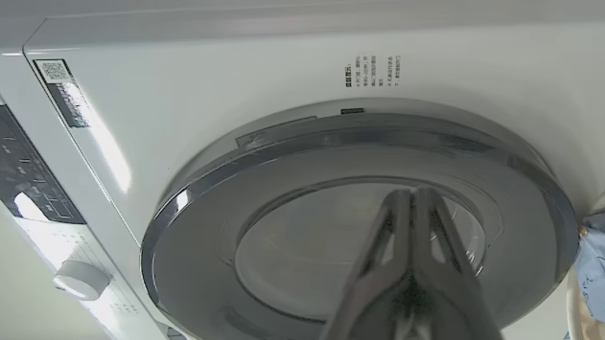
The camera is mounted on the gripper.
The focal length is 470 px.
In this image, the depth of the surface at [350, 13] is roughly 38.4 centimeters.
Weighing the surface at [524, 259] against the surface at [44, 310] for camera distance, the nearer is the surface at [524, 259].
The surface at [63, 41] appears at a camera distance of 40.4 centimeters.
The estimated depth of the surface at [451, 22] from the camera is 36.1 centimeters.
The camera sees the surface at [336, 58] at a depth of 38.4 centimeters.
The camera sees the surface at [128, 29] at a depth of 40.4 centimeters.
